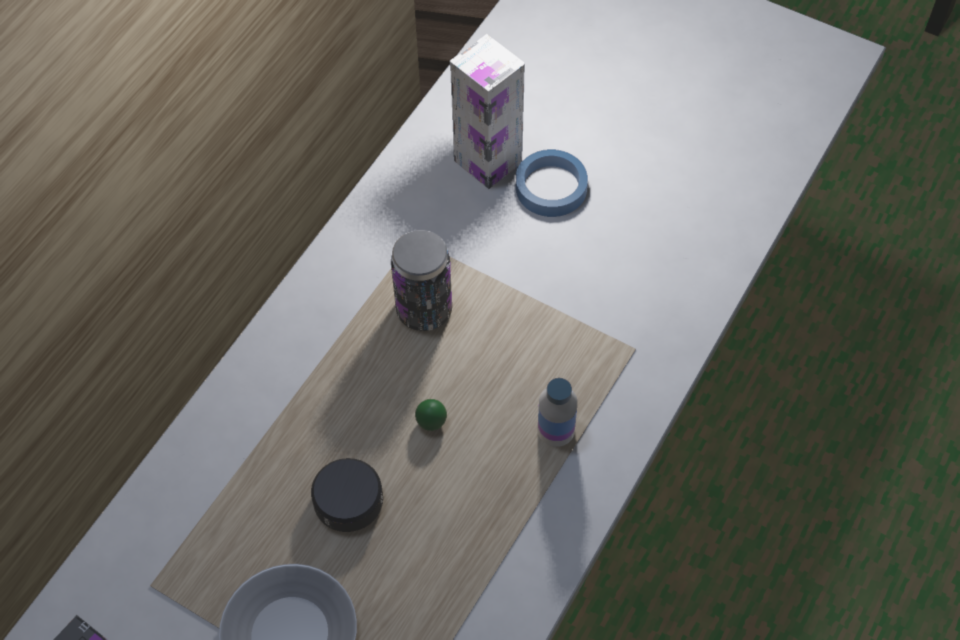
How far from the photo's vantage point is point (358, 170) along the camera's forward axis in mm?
2744

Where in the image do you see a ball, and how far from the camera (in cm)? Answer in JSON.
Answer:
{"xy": [431, 414], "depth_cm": 174.7}

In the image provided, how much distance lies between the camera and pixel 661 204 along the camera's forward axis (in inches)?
77.18

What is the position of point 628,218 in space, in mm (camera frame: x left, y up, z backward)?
(-203, 139, -1949)

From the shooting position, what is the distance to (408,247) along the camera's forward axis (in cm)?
176.2

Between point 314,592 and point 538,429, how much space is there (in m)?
0.338

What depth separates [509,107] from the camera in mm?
1869

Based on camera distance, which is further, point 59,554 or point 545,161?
point 59,554

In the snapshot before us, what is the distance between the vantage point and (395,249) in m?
1.760

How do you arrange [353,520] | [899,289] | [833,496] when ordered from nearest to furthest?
[353,520], [833,496], [899,289]

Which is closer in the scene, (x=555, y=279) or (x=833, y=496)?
(x=555, y=279)

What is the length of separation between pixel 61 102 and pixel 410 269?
0.500 m

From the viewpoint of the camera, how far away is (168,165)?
2.109m

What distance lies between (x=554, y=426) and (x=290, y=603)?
0.375 metres

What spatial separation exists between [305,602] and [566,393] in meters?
0.391

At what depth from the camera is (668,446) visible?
8.947 feet

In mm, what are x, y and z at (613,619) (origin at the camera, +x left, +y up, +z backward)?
(-239, -536, -2547)

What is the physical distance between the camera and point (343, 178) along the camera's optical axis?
8.850 feet

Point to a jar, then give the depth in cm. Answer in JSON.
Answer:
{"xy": [421, 280], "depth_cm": 175.1}
